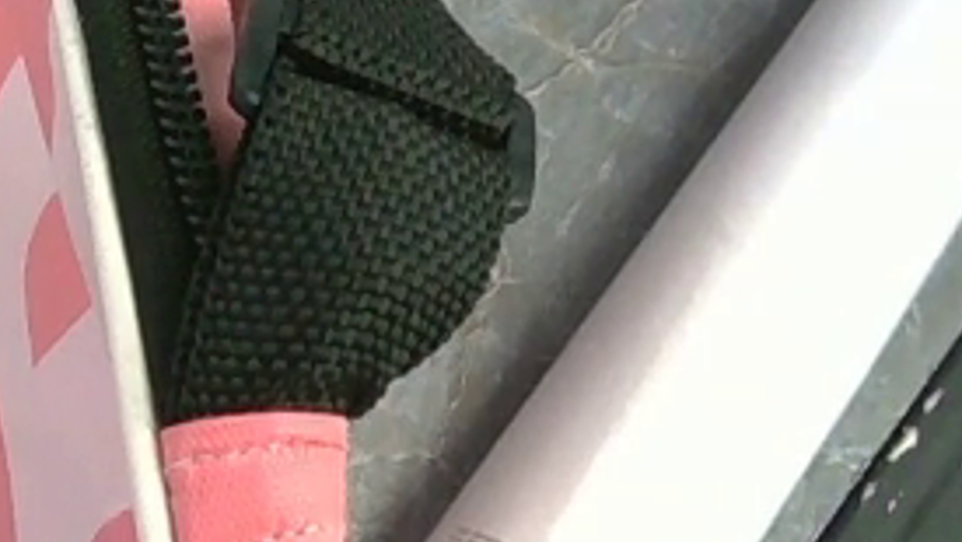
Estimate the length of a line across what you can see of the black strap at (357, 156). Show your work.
Real span ~ 2.3 cm
Edges: (252, 124), (523, 207)
Span in the image = sqrt((523 - 252)**2 + (207 - 124)**2) = 283 px
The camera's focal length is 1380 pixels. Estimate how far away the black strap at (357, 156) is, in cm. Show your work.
Distance from the camera = focal length * real span / span in the image = 1380 * 2.3 / 283 = 11.2 cm
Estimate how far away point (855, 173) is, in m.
0.34
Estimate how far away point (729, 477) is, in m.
0.32
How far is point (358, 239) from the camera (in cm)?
10.3
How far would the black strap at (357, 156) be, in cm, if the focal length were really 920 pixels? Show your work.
Distance from the camera = focal length * real span / span in the image = 920 * 2.3 / 283 = 7.5 cm
